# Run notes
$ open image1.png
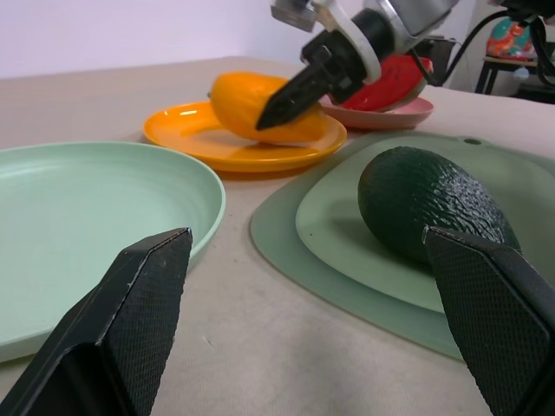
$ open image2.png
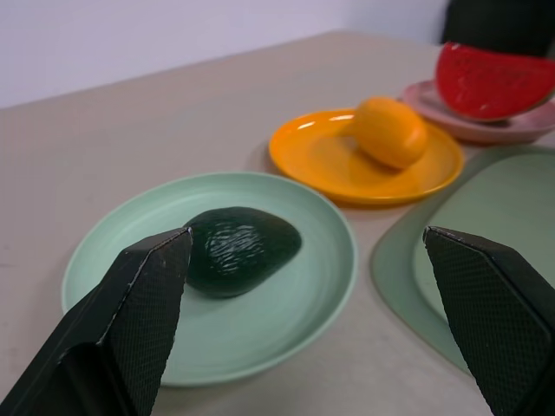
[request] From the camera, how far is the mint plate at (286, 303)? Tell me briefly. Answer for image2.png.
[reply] I'd estimate 20.3 cm.
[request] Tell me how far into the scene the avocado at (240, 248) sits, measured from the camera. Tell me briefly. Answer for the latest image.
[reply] Close to 19.9 cm.
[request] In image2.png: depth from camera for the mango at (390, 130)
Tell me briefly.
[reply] That's 30.6 cm.
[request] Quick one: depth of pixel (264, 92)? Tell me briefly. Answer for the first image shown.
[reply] It's 27.8 cm away.
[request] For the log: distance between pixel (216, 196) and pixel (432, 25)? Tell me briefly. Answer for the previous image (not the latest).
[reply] roughly 21.4 cm
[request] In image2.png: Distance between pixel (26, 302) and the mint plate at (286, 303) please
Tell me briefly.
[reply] Roughly 17.4 cm.
